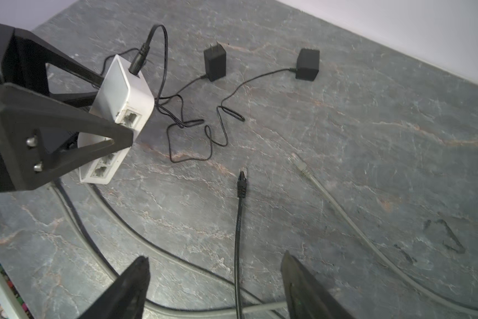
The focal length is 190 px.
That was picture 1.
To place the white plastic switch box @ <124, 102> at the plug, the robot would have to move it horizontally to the right in the image.
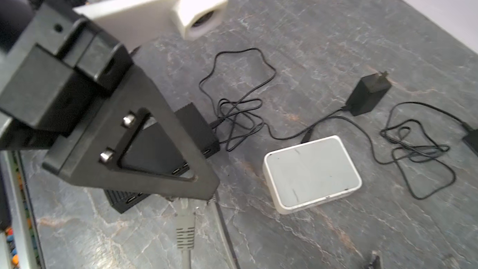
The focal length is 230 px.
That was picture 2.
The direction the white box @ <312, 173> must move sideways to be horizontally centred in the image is left.
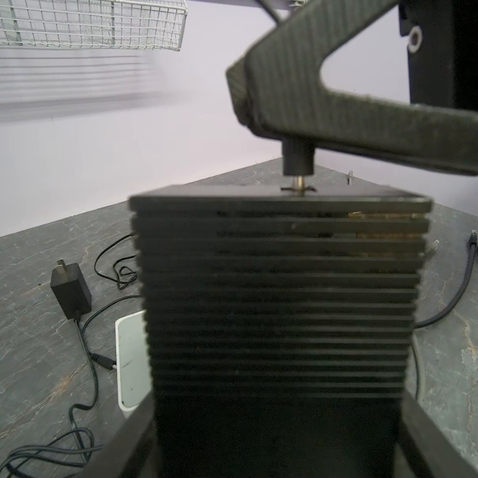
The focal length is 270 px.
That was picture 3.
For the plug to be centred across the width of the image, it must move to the right.
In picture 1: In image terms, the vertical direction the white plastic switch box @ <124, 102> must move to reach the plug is up.
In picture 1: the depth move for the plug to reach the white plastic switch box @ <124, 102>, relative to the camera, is closer
